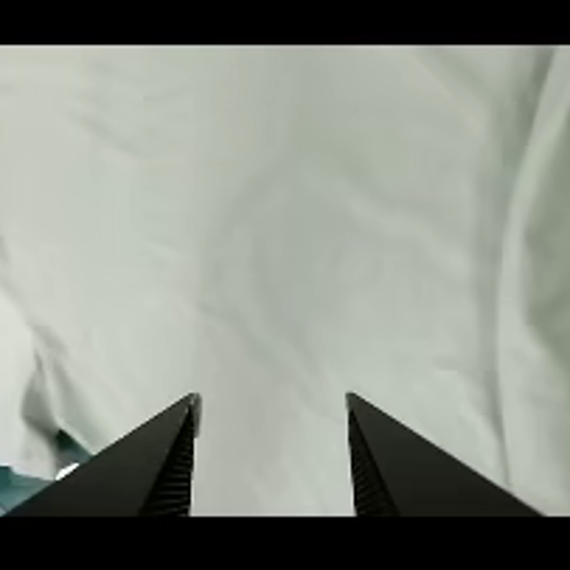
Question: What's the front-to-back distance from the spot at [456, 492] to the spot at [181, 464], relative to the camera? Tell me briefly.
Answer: by 1.3 inches

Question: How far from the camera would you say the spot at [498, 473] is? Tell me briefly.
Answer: The depth is 11.7 inches.

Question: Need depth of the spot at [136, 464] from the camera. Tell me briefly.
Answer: Looks like 4.6 inches.

